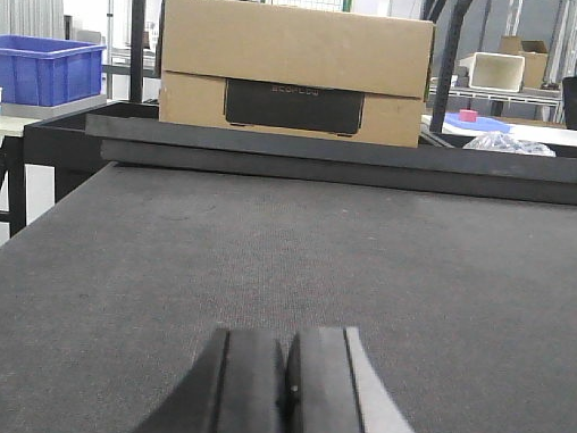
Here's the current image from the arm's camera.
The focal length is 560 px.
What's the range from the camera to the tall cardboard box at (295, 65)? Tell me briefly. From the lens, the tall cardboard box at (295, 65) is about 922 mm away.
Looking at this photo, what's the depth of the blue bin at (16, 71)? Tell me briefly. The blue bin at (16, 71) sits 1381 mm from the camera.
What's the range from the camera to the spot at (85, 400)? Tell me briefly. The estimated depth of the spot at (85, 400) from the camera is 363 mm.
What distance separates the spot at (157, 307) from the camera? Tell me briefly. The estimated depth of the spot at (157, 307) from the camera is 484 mm.
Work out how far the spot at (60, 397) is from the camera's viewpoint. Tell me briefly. From where the picture was taken, the spot at (60, 397) is about 363 mm away.
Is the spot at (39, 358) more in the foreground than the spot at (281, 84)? yes
